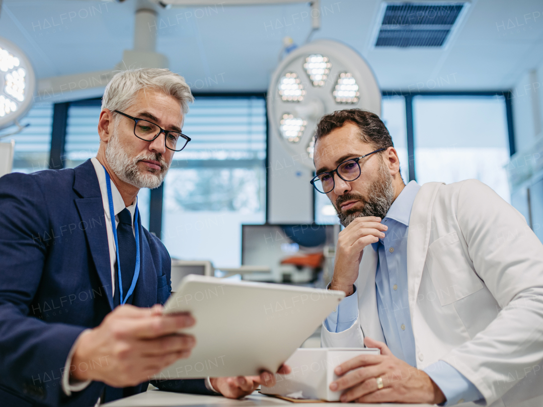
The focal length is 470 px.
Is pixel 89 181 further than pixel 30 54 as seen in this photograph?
No

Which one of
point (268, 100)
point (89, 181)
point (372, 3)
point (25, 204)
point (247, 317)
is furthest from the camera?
point (372, 3)

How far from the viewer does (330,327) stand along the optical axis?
58.8 inches

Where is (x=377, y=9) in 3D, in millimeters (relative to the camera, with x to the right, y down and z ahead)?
(831, -1522, 3740)

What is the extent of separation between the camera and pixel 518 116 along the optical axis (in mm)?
4993

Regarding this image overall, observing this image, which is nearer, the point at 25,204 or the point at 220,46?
the point at 25,204

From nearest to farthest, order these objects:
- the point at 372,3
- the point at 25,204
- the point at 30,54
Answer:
the point at 25,204, the point at 372,3, the point at 30,54

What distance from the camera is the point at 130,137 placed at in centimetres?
143

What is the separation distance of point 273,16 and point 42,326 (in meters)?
3.49

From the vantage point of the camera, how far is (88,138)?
16.3ft

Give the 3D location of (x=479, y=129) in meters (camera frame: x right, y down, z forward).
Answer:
(2.22, -0.79, 5.11)

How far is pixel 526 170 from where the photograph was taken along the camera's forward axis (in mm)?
4186

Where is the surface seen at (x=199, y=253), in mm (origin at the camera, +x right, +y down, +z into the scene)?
(-726, 502, 4756)

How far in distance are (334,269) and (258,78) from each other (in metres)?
3.65

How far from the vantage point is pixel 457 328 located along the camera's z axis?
1.27 metres

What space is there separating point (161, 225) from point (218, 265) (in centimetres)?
71

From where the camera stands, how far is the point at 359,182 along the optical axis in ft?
5.37

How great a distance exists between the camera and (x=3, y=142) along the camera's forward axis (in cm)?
224

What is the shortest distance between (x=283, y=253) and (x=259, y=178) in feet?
4.66

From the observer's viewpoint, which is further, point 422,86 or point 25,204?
point 422,86

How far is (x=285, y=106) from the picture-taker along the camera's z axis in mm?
2168

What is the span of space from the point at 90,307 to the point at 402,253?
93 centimetres

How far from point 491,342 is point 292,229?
2.66 meters
